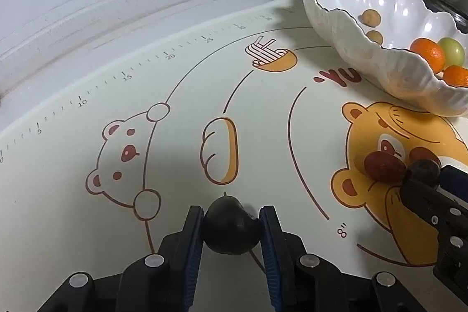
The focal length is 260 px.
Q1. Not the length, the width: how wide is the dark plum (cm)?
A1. 2.7 centimetres

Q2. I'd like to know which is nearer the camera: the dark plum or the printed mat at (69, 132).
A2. The dark plum

